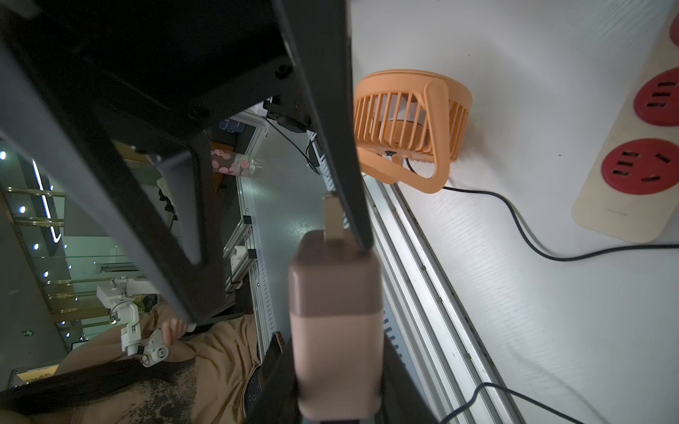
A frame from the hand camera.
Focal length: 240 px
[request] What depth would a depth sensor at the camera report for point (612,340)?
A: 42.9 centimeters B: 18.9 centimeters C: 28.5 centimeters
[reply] B
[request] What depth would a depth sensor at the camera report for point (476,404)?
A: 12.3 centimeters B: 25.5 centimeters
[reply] B
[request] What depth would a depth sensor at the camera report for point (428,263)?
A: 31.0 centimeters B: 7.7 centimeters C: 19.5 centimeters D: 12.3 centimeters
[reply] A
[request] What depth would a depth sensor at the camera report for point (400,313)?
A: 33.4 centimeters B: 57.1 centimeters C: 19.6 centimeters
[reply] A
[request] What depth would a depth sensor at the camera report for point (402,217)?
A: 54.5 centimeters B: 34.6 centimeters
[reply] B
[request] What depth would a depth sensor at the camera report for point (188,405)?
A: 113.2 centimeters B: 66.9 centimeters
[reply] B
